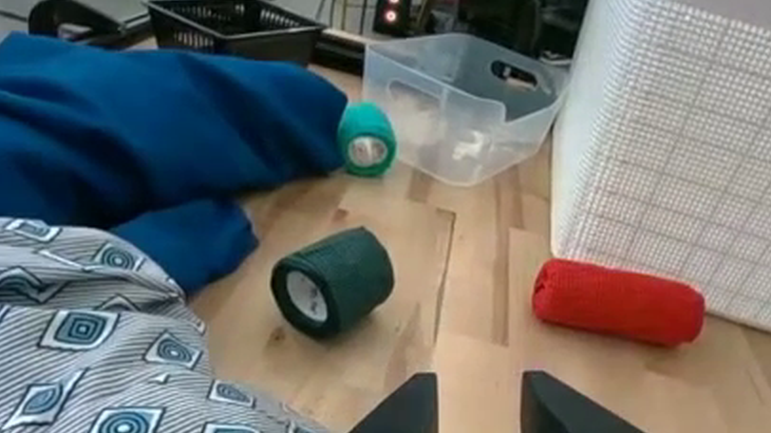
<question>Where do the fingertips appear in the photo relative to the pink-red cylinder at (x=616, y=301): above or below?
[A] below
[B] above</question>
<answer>A</answer>
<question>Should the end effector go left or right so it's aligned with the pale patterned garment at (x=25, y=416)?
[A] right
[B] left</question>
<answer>B</answer>
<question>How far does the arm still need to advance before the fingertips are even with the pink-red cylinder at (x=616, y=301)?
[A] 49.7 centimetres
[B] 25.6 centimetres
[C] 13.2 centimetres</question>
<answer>B</answer>
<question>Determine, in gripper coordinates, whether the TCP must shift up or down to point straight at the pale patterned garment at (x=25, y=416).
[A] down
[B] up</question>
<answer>A</answer>
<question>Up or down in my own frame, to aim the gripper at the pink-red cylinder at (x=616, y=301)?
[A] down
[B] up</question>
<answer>A</answer>
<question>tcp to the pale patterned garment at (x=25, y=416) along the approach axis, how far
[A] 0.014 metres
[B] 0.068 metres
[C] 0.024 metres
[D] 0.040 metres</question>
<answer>D</answer>
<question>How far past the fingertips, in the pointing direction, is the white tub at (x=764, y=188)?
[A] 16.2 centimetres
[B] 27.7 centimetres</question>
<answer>B</answer>
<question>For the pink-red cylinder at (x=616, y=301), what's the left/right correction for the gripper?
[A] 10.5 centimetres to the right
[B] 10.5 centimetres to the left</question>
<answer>A</answer>
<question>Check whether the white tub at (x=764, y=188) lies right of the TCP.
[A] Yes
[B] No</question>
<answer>A</answer>
